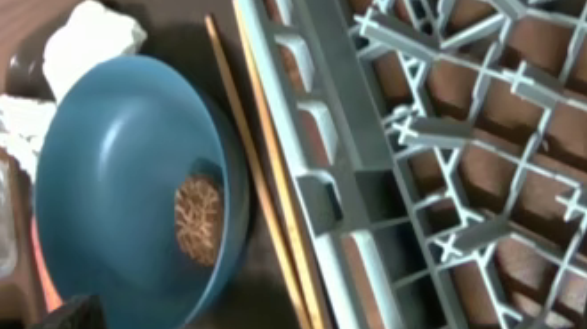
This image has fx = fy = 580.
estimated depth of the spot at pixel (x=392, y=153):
13.3 inches
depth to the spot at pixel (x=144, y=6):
18.8 inches
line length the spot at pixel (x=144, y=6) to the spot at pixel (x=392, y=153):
10.2 inches
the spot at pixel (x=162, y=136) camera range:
18.2 inches
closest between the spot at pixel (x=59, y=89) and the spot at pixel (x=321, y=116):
the spot at pixel (x=321, y=116)
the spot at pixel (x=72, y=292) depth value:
18.3 inches
